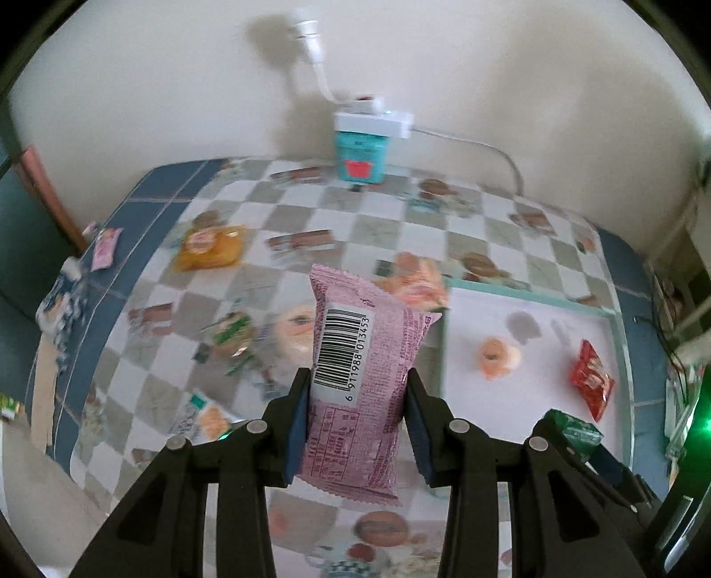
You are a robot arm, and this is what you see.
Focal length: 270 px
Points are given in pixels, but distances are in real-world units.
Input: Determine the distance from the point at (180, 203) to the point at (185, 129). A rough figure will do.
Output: 0.20 m
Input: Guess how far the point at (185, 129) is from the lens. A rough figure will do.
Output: 0.43 m
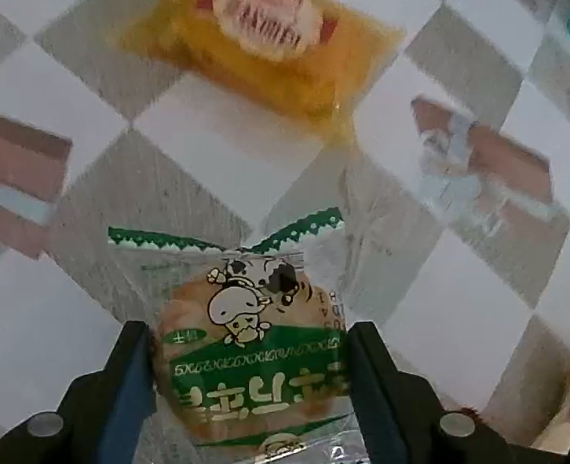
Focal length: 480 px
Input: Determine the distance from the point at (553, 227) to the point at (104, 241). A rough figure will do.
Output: 0.22 m
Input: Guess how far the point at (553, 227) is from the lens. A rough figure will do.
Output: 0.23 m
